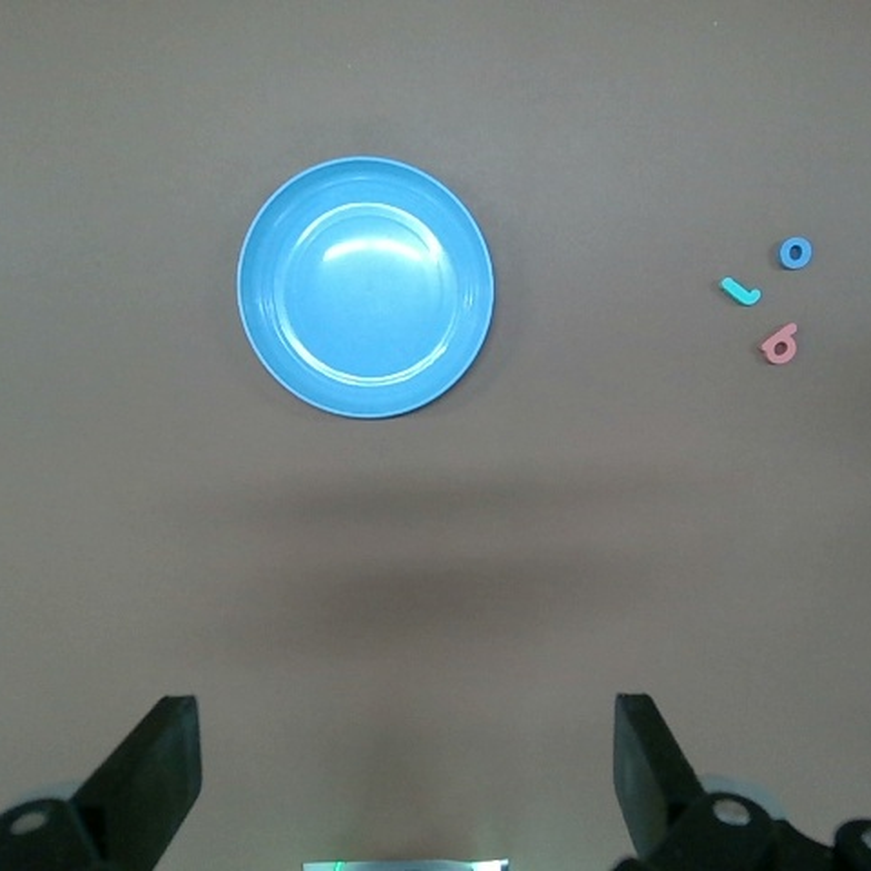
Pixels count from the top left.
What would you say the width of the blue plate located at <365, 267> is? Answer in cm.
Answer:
19.8cm
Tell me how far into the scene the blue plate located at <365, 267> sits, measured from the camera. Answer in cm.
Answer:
56.0cm
